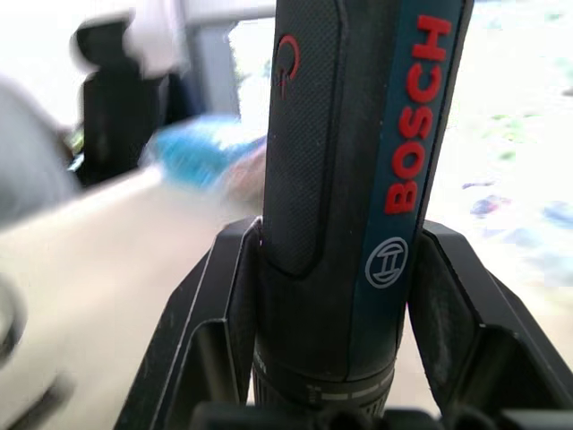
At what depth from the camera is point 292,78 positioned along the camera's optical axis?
0.203ft

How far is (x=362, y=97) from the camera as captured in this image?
0.187 ft

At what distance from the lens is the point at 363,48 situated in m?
0.055

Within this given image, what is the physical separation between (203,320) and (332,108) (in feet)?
0.135

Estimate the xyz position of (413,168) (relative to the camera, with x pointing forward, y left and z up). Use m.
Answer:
(0.063, -0.023, 0.008)

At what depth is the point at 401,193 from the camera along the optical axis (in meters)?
0.063

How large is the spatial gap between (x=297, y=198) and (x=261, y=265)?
0.020 meters

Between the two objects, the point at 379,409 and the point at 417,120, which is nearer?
the point at 417,120

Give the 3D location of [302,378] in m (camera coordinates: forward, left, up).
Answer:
(0.079, -0.003, -0.037)

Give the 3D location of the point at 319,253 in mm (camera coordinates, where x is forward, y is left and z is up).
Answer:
(67, -6, -8)

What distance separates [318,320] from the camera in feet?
0.237

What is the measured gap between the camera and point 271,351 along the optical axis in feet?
0.267

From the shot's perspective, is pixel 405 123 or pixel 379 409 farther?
pixel 379 409

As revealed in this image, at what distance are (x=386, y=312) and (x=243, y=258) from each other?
32 mm

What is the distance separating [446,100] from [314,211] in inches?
1.19

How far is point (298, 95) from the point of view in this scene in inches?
2.42

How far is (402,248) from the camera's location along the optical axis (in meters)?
0.069

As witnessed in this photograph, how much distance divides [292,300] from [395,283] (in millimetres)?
21

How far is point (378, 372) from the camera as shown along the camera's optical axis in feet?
0.261

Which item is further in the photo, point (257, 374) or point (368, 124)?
point (257, 374)
